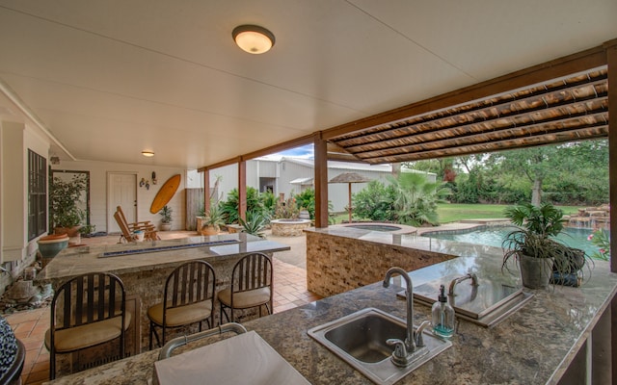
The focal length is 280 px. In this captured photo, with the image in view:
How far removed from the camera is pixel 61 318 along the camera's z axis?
7.11 feet

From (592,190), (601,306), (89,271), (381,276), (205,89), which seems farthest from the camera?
(592,190)

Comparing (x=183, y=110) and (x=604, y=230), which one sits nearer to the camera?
(x=183, y=110)

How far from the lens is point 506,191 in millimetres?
10273

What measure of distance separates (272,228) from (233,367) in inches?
351

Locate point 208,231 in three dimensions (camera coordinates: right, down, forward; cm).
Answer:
(-288, 113, 800)

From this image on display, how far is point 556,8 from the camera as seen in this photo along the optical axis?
1447 millimetres

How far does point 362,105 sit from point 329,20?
1577 mm

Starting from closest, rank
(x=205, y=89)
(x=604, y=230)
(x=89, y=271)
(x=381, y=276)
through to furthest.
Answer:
1. (x=89, y=271)
2. (x=205, y=89)
3. (x=381, y=276)
4. (x=604, y=230)

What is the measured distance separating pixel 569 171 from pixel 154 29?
386 inches

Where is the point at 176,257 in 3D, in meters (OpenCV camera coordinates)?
(-1.16, 0.58, 2.45)

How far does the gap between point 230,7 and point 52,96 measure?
8.34 ft

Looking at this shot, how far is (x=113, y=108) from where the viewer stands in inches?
124

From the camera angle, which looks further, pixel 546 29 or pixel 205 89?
pixel 205 89

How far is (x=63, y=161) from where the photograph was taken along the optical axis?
820 centimetres

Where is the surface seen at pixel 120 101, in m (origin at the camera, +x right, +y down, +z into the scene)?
(-1.98, -0.96, 2.93)

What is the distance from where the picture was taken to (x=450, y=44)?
182cm

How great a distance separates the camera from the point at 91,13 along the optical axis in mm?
1495

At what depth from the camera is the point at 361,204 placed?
10.4m

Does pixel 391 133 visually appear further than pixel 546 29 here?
Yes

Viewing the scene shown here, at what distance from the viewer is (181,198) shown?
10.3 m

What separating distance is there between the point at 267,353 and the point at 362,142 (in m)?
4.09

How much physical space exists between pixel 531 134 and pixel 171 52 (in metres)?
4.03
